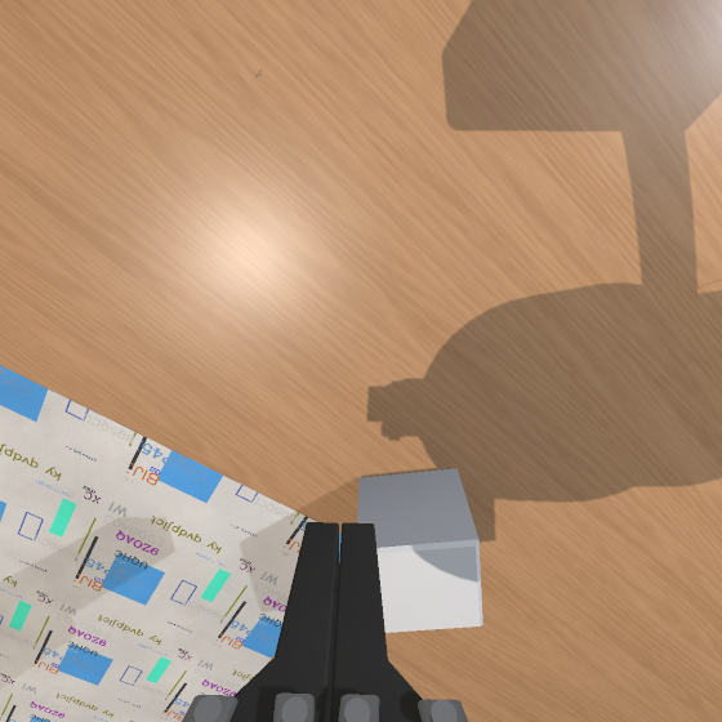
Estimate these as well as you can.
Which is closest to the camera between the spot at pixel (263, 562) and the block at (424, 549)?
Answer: the block at (424, 549)
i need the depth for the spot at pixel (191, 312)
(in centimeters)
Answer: 16.5 centimeters
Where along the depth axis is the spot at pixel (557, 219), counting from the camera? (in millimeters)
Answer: 149 millimeters
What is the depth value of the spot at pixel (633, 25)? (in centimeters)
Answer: 12.7 centimeters
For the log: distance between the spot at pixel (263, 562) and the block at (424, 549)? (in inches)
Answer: 4.1 inches
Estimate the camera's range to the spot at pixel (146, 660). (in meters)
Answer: 0.245 meters
